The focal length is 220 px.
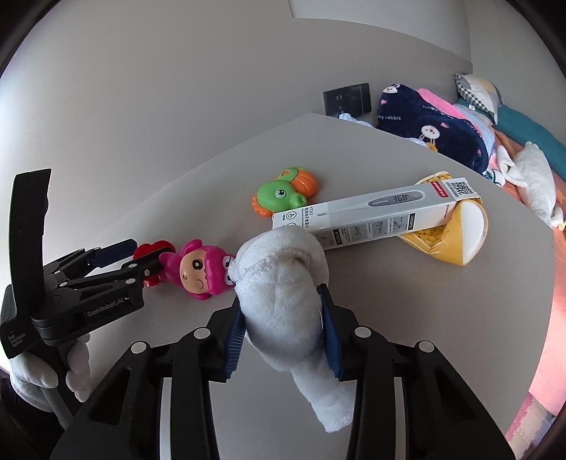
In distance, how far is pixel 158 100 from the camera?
22.8cm

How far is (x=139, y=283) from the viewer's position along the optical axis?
117 millimetres

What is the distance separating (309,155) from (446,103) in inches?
18.93

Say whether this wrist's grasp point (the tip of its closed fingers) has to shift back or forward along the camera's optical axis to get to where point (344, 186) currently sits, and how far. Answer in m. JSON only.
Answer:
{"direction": "forward", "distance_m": 0.090}

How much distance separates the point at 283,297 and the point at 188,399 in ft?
0.19

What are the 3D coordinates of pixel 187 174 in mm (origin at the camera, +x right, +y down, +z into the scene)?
(-154, -102, 316)

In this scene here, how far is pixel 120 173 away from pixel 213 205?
173 mm

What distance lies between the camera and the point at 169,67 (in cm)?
20.6

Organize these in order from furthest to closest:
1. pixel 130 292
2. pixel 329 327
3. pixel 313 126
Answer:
pixel 313 126
pixel 130 292
pixel 329 327

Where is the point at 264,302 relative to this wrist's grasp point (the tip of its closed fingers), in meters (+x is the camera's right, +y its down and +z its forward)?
(-0.009, -0.009, -0.038)

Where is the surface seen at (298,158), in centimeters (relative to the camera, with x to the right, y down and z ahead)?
(2.0, -10.6, 27.6)

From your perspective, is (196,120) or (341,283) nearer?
(341,283)

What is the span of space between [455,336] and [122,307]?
21.9cm

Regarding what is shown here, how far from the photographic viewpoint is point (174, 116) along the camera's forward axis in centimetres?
25.9

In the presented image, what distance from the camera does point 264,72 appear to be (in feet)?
0.97

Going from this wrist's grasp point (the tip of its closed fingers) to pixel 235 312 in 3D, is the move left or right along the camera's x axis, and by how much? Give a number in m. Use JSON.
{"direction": "left", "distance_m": 0.022}

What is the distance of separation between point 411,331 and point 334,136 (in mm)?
290

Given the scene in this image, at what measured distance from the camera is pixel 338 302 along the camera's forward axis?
0.461 ft

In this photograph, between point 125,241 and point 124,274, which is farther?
point 125,241

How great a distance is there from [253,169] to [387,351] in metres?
0.26

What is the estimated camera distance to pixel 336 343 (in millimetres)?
72

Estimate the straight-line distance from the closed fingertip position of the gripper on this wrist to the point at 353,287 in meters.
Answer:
0.05

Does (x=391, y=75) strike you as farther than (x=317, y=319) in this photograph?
Yes

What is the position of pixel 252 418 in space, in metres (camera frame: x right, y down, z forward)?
(-0.019, 0.111, 0.098)

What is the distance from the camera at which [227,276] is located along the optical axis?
146mm

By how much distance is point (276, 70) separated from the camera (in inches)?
11.98

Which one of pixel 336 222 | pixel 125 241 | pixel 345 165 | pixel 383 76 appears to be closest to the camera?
pixel 336 222
